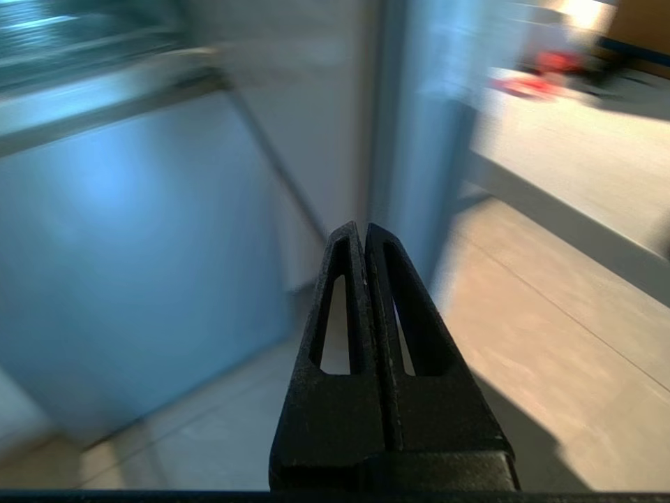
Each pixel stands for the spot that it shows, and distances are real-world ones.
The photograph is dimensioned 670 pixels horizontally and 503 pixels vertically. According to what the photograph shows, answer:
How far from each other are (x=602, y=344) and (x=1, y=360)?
1546mm

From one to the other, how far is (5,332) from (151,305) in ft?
0.869

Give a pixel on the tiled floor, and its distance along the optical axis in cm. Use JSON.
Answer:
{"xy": [539, 364], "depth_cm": 133.6}

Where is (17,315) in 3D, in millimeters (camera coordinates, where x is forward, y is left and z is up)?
(799, 573, -115)

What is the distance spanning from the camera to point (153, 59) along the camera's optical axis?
0.766 m

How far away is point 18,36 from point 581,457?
1.480 m

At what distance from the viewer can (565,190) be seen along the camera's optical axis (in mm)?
486

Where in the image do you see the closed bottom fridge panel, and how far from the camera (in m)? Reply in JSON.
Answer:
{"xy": [86, 245], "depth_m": 0.801}

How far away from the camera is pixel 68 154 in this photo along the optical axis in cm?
69.3

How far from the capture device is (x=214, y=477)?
110.5 cm

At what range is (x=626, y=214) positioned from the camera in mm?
461

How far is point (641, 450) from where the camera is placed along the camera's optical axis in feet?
3.857

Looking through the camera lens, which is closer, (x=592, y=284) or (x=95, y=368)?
(x=95, y=368)

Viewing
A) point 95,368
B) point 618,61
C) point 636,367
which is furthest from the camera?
point 636,367

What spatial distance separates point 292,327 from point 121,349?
49.5 centimetres

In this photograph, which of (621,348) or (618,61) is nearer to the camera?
(618,61)

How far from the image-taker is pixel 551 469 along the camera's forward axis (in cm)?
112.8

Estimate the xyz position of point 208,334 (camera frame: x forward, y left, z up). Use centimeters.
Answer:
(114.0, 32.2, -20.8)

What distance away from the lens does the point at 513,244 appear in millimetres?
1691
